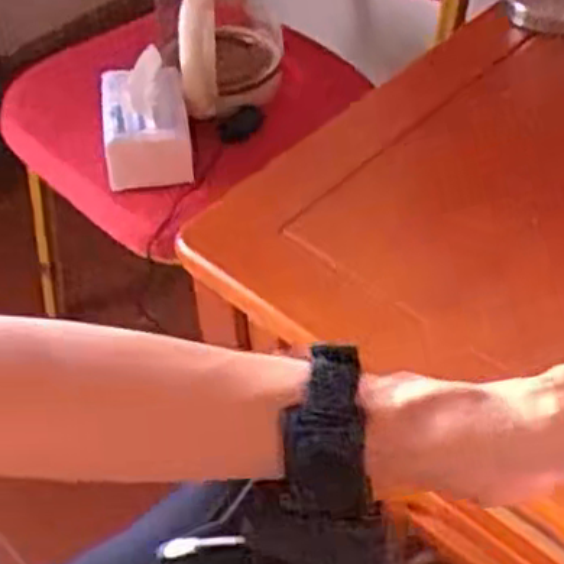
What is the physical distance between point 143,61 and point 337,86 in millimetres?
262

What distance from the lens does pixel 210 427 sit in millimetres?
419

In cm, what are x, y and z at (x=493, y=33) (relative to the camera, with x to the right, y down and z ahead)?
(22.4, -26.2, 98.5)

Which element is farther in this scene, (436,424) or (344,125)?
(344,125)

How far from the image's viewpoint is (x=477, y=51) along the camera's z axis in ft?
3.260

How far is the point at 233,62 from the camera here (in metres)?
1.103

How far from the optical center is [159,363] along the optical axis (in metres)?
0.414

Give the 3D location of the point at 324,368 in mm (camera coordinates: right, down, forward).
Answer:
(19, 38, 416)

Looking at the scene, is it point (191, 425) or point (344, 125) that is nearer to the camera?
point (191, 425)

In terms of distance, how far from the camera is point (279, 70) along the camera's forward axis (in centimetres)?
114.5

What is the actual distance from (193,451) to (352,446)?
7.4cm

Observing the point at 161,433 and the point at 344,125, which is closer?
the point at 161,433

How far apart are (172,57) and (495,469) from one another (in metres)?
0.798

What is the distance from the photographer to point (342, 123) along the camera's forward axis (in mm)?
929

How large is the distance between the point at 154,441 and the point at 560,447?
177mm

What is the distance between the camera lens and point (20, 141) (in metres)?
1.056

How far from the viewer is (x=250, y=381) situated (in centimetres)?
41.4

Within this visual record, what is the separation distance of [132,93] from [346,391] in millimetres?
682

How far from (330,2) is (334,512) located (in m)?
0.893

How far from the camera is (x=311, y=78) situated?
45.36 inches

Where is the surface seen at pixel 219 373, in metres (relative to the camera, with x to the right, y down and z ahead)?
(-0.027, 0.040, 0.413)
